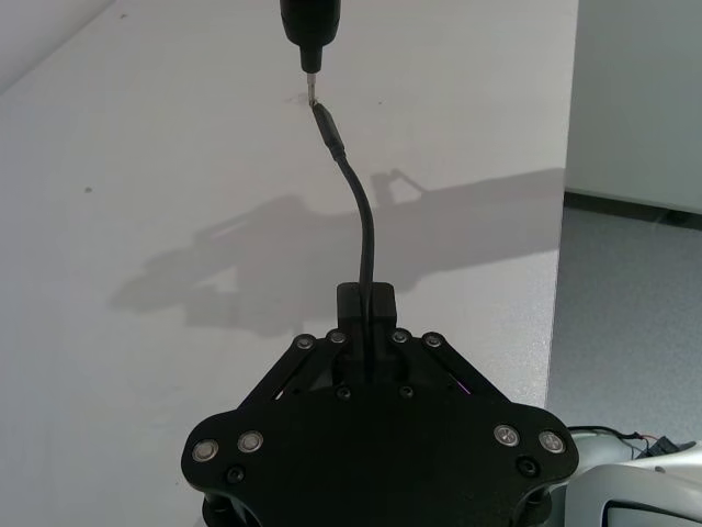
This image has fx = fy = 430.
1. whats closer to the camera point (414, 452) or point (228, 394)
point (414, 452)
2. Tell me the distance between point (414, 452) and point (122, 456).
About 0.191 m, straight-line.
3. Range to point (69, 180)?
Around 0.345 m.
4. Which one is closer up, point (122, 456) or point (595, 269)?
I'd say point (122, 456).
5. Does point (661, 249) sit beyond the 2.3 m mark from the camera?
no
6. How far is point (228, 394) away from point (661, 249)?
They're about 1.329 m apart.
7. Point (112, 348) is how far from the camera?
Its depth is about 0.259 m.
